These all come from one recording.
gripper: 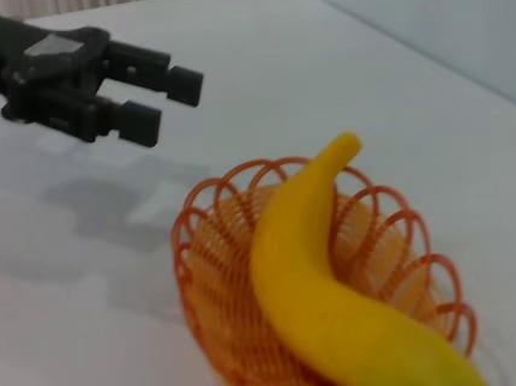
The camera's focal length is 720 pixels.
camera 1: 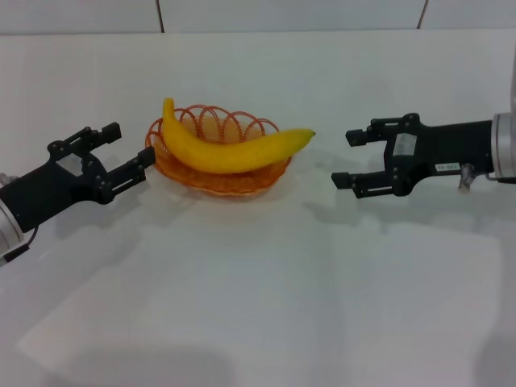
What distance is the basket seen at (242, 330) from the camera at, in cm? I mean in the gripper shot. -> It's about 35.0 cm away.
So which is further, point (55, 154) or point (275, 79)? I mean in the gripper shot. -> Point (275, 79) is the farther one.
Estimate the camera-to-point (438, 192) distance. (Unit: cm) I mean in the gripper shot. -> Around 46.1 cm.
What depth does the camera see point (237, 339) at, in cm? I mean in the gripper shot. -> The camera is 34.5 cm from point (237, 339).
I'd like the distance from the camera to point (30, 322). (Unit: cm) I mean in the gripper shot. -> 36.9 cm or so.
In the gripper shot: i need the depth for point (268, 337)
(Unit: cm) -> It's 34.6 cm away.
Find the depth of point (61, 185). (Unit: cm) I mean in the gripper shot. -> Approximately 47.5 cm.
